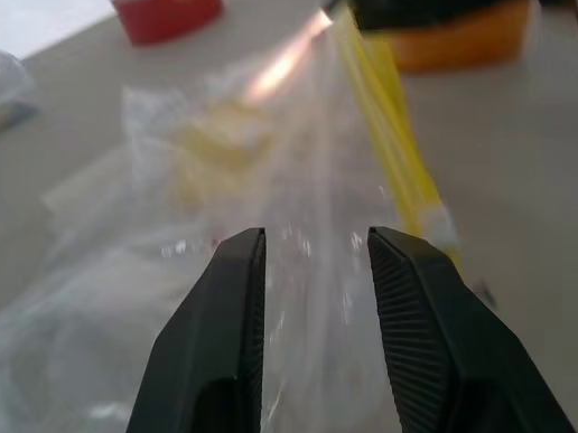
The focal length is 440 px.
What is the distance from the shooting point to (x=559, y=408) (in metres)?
0.058

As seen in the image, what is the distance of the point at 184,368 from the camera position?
6.1 cm

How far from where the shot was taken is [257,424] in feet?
0.217

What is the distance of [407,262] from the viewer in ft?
0.255

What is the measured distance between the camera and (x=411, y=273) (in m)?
0.075

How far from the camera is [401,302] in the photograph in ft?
0.255

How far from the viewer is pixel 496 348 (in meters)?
0.062

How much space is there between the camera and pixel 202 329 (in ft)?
0.212
